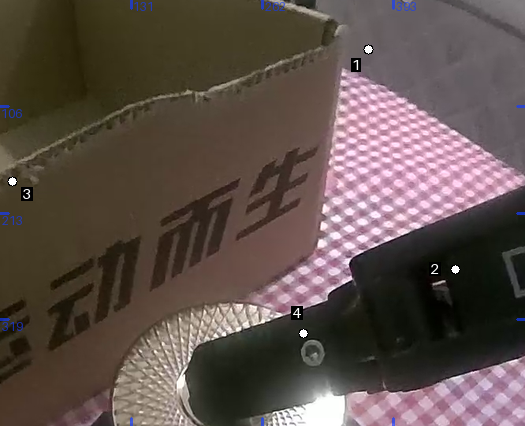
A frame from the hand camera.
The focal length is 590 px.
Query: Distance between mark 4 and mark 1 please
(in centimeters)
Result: 70.5
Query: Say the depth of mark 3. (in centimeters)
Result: 13.5
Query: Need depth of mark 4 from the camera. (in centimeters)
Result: 10.1
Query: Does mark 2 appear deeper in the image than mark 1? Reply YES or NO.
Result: NO.
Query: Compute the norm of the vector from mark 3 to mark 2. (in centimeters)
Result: 10.8
